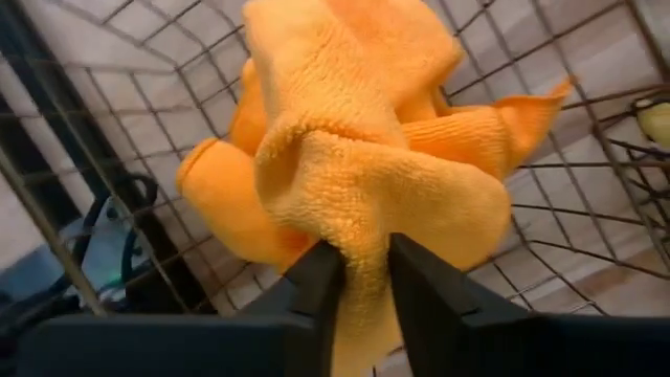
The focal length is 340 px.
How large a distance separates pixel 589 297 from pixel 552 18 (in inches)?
7.58

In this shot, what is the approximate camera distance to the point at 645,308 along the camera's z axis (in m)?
0.23

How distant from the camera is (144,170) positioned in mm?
263

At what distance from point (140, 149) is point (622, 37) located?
344mm

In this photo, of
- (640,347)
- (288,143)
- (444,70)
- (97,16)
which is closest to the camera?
(640,347)

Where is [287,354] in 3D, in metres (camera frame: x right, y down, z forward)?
(-0.005, 0.018, 0.037)

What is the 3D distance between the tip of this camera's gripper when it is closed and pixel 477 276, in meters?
0.17

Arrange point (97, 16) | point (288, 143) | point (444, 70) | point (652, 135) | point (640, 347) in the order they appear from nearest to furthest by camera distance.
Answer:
point (640, 347) → point (288, 143) → point (444, 70) → point (652, 135) → point (97, 16)

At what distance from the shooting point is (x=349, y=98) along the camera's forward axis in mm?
107

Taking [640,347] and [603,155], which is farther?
[603,155]

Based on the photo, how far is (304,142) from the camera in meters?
0.10

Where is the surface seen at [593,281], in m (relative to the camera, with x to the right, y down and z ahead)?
(0.179, 0.062, 0.235)

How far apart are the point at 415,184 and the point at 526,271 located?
18.6 centimetres

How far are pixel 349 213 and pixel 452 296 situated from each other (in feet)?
0.12

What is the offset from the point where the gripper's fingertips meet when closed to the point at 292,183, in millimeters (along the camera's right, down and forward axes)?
(-24, -22, -5)

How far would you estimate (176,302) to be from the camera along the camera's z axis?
0.23 meters

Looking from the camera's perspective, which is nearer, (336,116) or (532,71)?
(336,116)

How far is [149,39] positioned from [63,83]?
0.08 meters

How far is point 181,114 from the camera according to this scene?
0.832 ft

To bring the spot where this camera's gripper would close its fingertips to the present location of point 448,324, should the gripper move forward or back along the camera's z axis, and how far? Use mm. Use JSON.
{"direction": "back", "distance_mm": 44}

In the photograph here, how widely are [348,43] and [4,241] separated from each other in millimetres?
327

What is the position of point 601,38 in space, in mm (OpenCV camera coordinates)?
(169, -99, 215)

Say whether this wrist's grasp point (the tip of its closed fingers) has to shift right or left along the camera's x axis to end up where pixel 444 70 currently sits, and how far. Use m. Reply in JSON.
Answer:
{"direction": "right", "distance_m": 0.038}

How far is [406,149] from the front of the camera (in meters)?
0.11

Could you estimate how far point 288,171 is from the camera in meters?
0.11

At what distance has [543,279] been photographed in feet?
0.78
